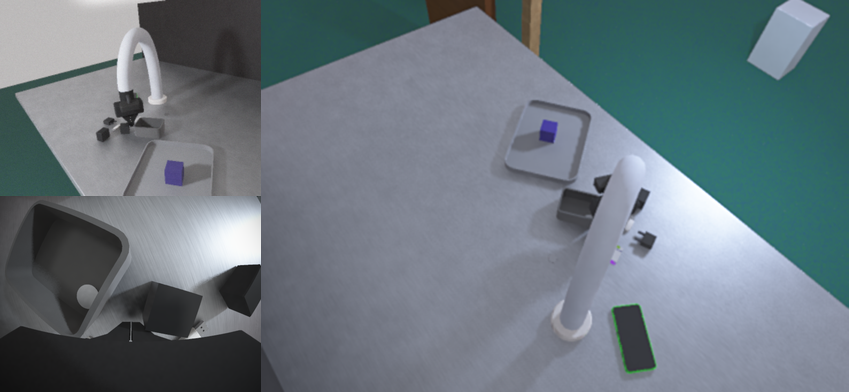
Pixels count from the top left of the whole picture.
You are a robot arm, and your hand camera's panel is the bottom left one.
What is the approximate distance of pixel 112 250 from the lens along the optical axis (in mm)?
98

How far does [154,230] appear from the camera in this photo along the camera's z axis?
0.10 m

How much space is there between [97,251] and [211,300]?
0.399 feet

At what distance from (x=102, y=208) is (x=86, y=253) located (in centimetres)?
5.0

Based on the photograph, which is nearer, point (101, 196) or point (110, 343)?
point (110, 343)

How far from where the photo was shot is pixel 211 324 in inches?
4.25

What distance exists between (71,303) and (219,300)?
0.15 meters

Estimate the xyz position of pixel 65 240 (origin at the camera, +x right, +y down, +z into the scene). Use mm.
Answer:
(-64, -53, 98)

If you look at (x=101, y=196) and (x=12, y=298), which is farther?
(x=12, y=298)

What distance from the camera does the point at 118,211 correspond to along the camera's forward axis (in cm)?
9.5

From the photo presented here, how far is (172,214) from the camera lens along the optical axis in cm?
9.3

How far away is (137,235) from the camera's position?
0.10m

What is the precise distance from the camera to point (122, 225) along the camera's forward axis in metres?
0.10

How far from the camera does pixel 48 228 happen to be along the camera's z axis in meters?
0.09

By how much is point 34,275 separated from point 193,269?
0.17 metres

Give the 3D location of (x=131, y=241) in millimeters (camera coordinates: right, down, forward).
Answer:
(1, -47, 99)
